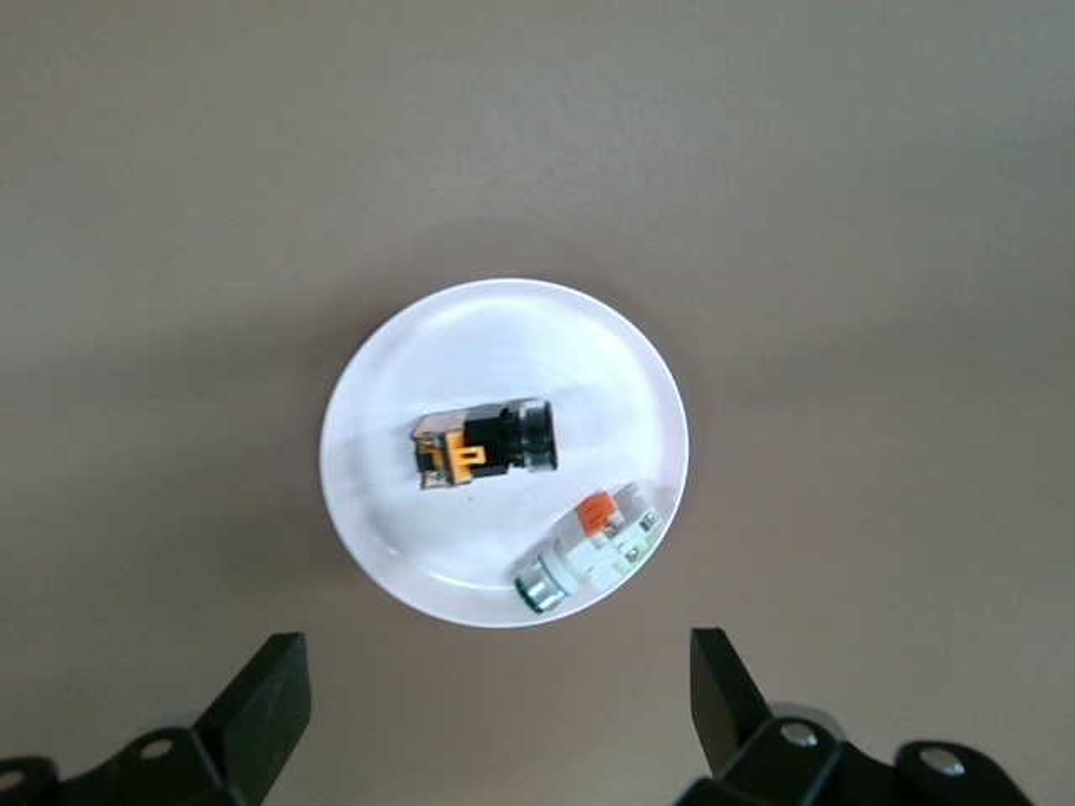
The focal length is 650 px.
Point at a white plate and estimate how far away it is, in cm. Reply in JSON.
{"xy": [491, 340], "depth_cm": 32.5}
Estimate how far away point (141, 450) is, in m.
0.321
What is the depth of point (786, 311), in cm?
34.4
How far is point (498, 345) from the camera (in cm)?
32.7
